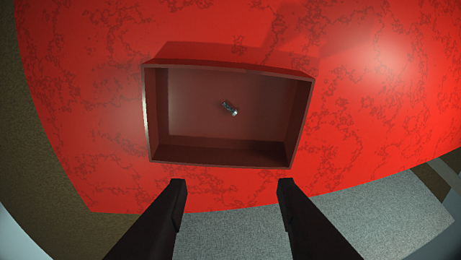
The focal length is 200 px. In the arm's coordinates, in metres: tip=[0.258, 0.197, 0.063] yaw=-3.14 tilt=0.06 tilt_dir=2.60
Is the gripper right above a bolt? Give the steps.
Bolt: pixel (230, 109)
Where the gripper would land: (225, 105)
Gap right in the picture ≈ 0.006 m
Gap up in the picture ≈ -0.006 m
Picture right, in the arm's axes = (cos(yaw), sin(yaw)) = (cos(-3.14), sin(-3.14)) = (-1.000, -0.002)
Picture up, in the arm's axes = (-sin(yaw), cos(yaw)) = (0.002, -1.000)
Move = gap right × picture right + gap up × picture up = 0.006 × (-1.000, -0.002) + (-0.006) × (0.002, -1.000) = (-0.006, 0.006) m
New position = tip + move = (0.258, 0.197) + (-0.006, 0.006) = (0.252, 0.203) m
Length of the move = √((-0.006)² + 0.006²) = 0.008 m
Lined up (within 0.02 m)? 0.008 < 0.02, so yes
